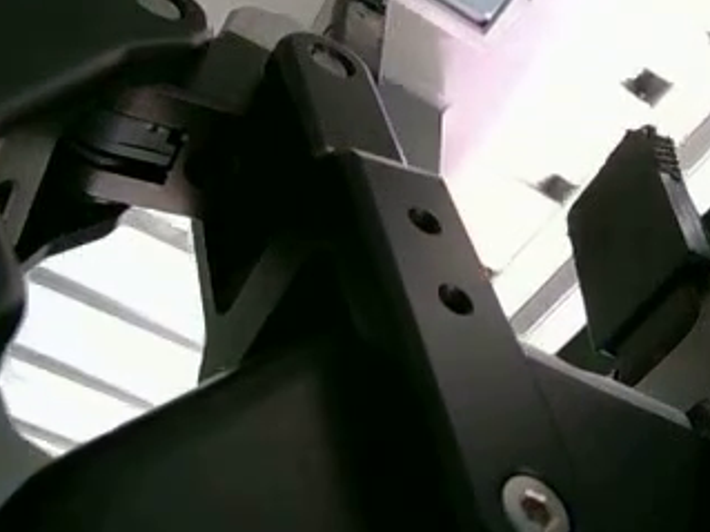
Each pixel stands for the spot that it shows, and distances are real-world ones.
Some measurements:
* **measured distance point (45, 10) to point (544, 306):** 21.3 centimetres
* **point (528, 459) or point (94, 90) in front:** point (528, 459)
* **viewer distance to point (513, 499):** 6.8 centimetres
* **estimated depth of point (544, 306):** 28.4 centimetres
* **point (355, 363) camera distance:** 8.3 centimetres
